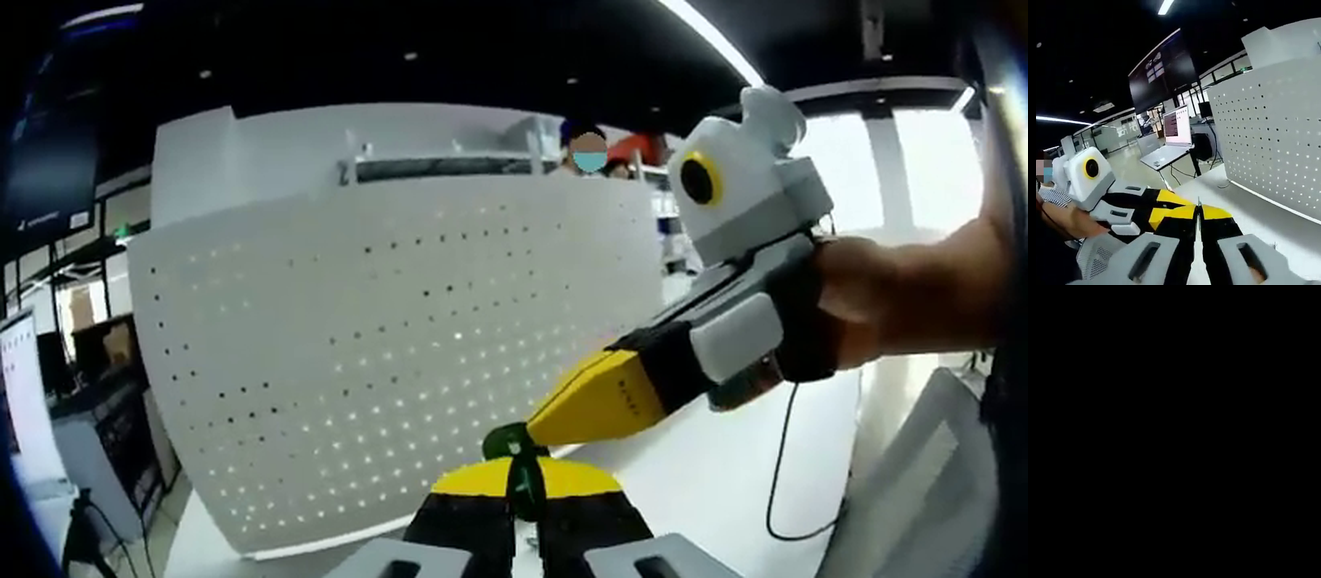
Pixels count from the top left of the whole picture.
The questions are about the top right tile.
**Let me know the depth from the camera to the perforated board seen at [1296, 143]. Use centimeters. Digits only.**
17

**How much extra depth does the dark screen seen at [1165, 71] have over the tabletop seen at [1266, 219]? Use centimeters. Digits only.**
37

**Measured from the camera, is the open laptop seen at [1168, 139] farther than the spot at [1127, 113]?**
no

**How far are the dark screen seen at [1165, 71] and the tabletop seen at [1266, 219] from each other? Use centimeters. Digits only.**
76

